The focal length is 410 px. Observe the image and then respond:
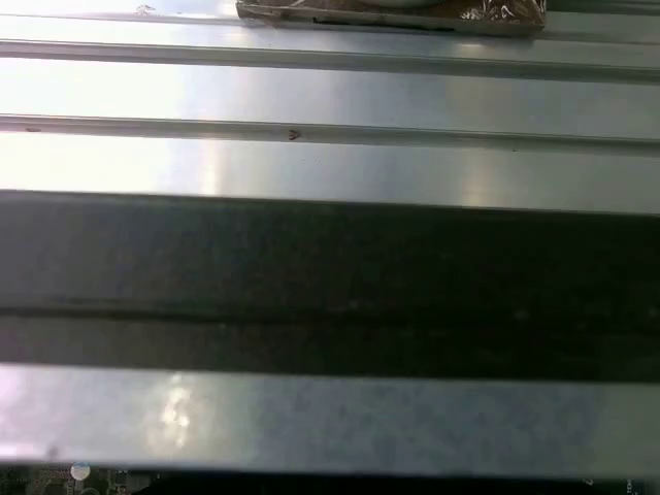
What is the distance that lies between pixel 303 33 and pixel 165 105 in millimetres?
81

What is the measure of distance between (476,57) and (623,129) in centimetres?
8.5

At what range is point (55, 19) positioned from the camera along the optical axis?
0.210 metres

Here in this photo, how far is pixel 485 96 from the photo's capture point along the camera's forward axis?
0.697 ft

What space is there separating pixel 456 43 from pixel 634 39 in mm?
97

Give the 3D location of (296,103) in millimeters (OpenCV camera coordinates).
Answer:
(-16, -77, 211)

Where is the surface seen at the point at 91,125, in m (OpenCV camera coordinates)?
(-0.121, -0.065, 0.208)

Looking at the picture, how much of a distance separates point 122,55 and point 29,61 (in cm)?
4.6

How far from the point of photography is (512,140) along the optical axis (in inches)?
8.42

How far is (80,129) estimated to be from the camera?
0.208 metres

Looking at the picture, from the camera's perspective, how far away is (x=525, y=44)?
0.705 feet

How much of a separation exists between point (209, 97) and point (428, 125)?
114mm

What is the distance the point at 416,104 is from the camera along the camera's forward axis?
21.2cm

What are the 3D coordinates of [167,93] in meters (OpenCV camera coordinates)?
(-0.083, -0.082, 0.210)

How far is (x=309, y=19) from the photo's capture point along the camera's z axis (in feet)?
0.691

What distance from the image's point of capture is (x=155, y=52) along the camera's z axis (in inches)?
8.33

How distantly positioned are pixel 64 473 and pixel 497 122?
258 millimetres

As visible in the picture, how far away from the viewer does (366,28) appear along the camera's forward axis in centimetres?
21.4
